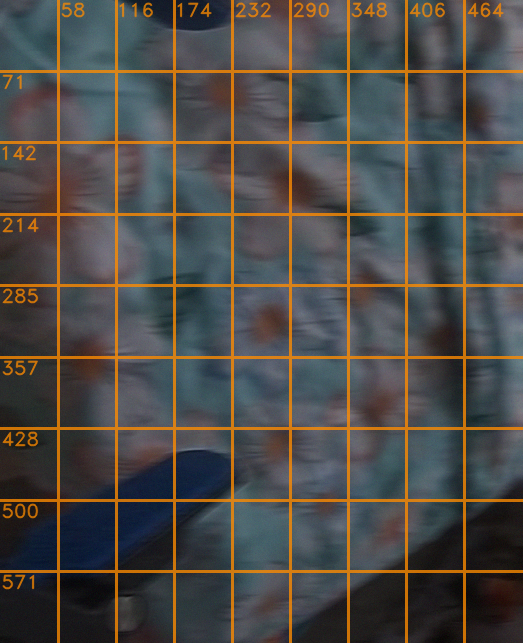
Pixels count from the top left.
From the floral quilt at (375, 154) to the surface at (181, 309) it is 4.9 in.
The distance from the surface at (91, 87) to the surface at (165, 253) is 2.9 in.
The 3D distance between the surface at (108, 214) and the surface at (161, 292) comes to 1.6 in.
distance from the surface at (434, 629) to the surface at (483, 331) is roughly 52.3 in
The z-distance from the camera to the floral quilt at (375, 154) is 10.0 in.
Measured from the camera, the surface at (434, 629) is 49.8 in away.
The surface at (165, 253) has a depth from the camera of 8.5 in.
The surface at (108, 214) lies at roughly 7.7 in from the camera.
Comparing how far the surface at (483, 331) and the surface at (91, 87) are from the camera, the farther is the surface at (483, 331).
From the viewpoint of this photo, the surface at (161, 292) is 8.7 in away.
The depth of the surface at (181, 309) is 8.9 in.
